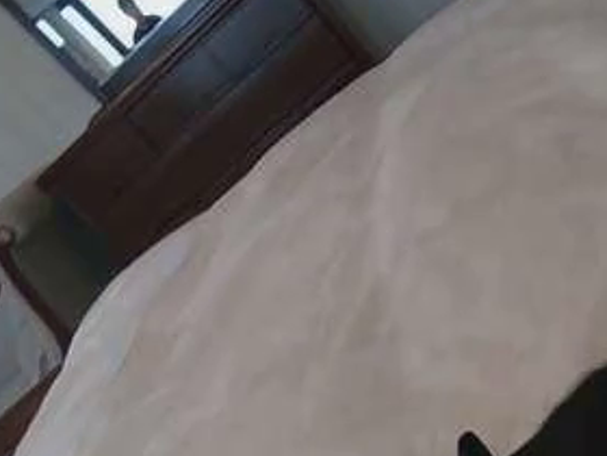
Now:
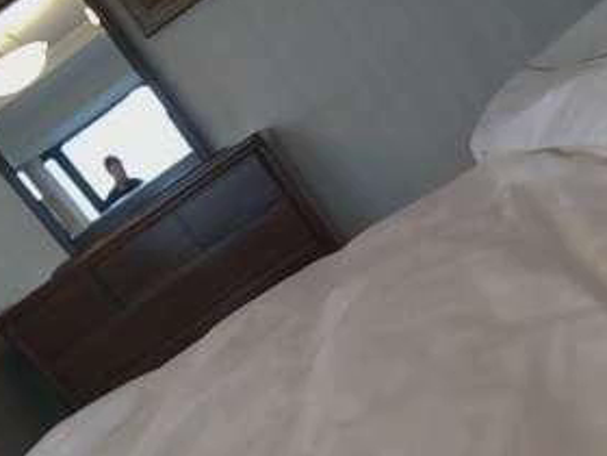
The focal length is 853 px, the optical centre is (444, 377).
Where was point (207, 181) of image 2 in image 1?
[231, 6]
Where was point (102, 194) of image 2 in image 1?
[123, 37]
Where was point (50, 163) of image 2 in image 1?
[67, 10]
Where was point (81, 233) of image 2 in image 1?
[108, 79]
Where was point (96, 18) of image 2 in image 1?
out of view
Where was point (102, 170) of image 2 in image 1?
[118, 12]
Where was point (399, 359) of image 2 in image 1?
[478, 159]
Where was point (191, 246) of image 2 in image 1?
[224, 81]
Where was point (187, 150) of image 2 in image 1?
out of view
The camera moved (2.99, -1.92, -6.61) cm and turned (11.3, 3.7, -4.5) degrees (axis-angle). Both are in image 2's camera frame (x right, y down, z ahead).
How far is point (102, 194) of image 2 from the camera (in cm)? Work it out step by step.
Match in image 1: (123, 37)
Lens distortion: small
Without the rotation = (123, 37) rotated by (-11.3, -3.7, 4.5) degrees = (100, 189)
Shift in y = 189 - 194 = -5 px, too small to triangulate
Estimated depth ≈ 331.3 cm
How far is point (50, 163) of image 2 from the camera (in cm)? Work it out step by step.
Match in image 1: (67, 10)
Lens distortion: small
Without the rotation = (67, 10) rotated by (-11.3, -3.7, 4.5) degrees = (49, 160)
Shift in y = 160 - 163 = -3 px, too small to triangulate
Estimated depth ≈ 325.3 cm
